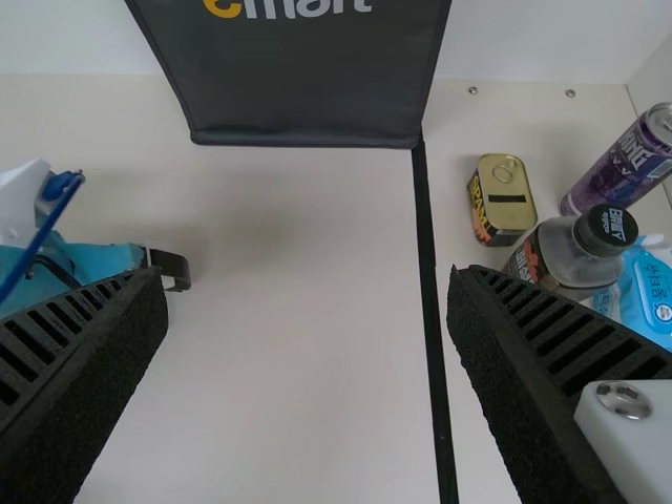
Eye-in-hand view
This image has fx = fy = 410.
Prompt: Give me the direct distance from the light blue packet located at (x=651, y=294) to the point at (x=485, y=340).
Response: About 15.1 inches.

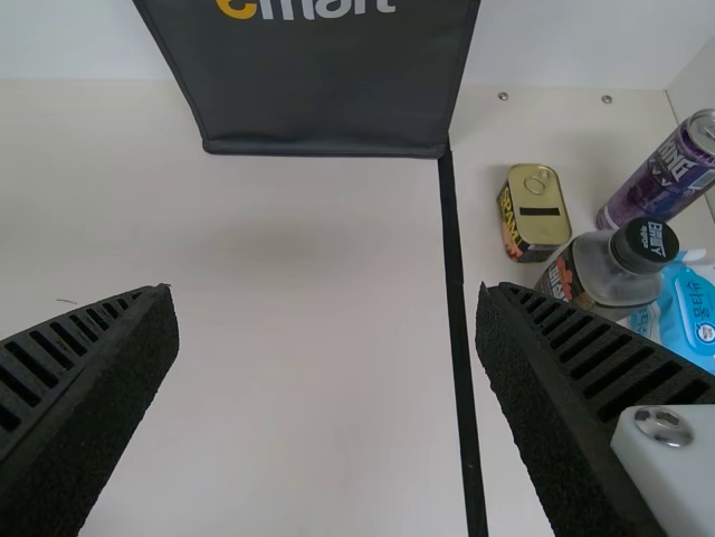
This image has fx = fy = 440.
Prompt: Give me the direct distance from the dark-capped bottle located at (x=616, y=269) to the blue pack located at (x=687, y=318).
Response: About 3.9 inches.

